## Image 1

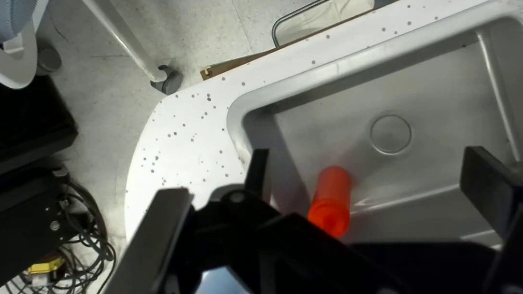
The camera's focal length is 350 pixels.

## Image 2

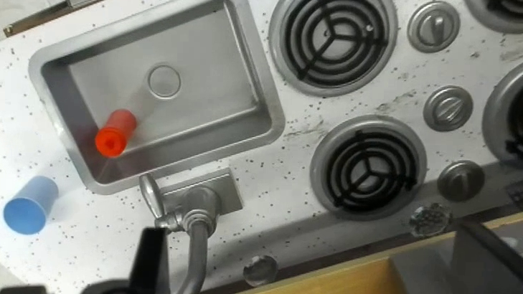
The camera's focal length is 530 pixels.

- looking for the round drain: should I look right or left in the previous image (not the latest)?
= right
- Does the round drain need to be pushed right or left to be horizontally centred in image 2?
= right
